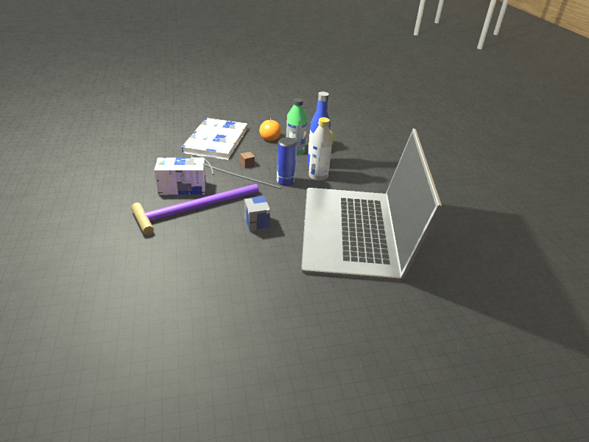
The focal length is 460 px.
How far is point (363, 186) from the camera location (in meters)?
1.36

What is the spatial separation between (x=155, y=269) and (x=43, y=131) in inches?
32.40

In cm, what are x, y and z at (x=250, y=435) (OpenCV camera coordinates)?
(-7.2, 35.1, 74.6)

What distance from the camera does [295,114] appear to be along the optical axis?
4.638ft

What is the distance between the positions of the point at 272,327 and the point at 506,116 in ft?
4.68

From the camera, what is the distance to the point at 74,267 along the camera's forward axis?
1.03 meters

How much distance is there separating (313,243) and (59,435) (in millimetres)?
644

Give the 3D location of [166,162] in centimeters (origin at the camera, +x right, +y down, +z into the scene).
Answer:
(-35.2, -16.1, 125.5)

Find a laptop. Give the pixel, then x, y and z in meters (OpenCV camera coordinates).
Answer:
(372, 223), at (0.204, 0.007, 1.198)

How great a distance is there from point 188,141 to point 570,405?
1216 millimetres

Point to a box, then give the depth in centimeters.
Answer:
(180,176), 124.1 centimeters

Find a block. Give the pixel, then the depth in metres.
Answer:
[247,160], 1.395 metres

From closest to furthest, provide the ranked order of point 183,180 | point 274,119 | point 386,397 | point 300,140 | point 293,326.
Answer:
point 386,397, point 293,326, point 183,180, point 300,140, point 274,119

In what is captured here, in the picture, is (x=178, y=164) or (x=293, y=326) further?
(x=178, y=164)

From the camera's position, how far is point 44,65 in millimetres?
1995

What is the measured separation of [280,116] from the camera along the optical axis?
1.72 metres

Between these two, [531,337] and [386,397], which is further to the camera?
[531,337]

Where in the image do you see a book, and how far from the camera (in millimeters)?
[215, 138], 1503 millimeters

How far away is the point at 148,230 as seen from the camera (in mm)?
1125

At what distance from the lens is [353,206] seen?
4.117 ft

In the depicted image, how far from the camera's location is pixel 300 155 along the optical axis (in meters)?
1.49
